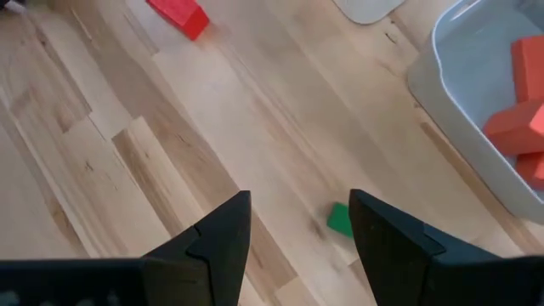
Of the two sideways gaps around the white tray at 460,72, is the gap to the left border the larger one?
A. no B. yes
Answer:
B
Counting pixel columns from the left edge, does the white tray at 460,72 come after the middle column?
A. no B. yes
Answer:
B
A lid slides in horizontally and hides the green block at 338,222 only after hiding the red bar block at 514,127. From which side of the image does it enter: left or right?
A. left B. right
Answer:
B
Which side of the green block at 338,222, right or left from the camera's view, is farther from the red bar block at 514,127 for a hand to reach in?
A. left B. right
Answer:
A
